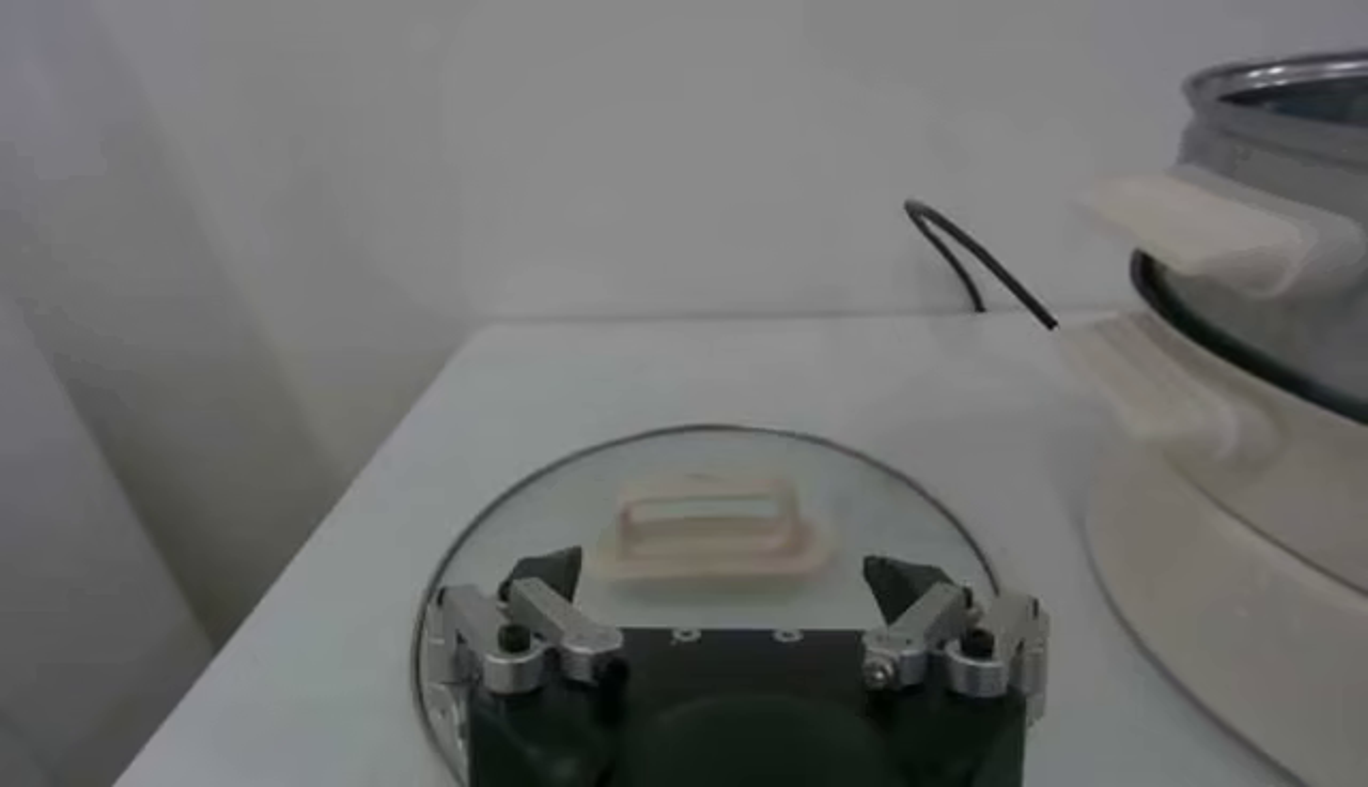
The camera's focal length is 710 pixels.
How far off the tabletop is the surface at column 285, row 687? 0.0 centimetres
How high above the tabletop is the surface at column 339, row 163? 14.7 centimetres
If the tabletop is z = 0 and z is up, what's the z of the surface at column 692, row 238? 6.9 centimetres
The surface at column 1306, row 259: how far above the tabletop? 18.5 centimetres
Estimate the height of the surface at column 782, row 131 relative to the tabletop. 15.0 centimetres
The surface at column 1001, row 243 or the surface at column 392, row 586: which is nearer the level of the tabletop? the surface at column 392, row 586
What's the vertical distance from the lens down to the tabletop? 26.5 centimetres
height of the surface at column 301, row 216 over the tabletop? 10.6 centimetres
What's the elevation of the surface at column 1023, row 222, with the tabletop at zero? 6.9 centimetres
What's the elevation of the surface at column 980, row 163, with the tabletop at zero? 11.8 centimetres
